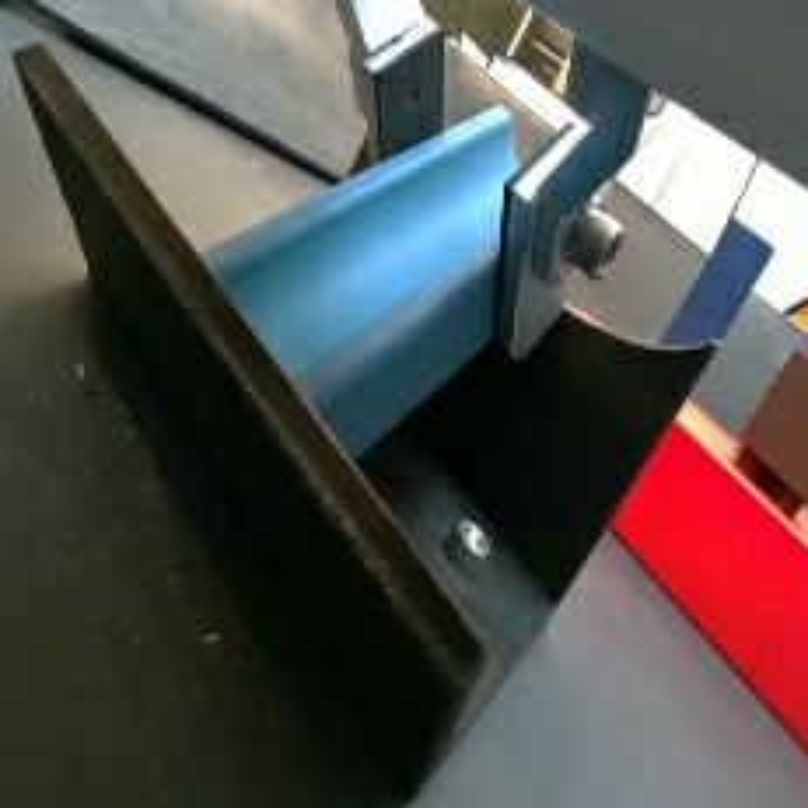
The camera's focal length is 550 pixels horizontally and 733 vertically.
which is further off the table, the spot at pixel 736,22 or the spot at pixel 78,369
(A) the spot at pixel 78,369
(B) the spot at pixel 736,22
B
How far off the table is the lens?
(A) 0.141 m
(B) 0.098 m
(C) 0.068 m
C
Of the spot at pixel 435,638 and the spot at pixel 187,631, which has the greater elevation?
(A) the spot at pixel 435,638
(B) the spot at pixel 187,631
A
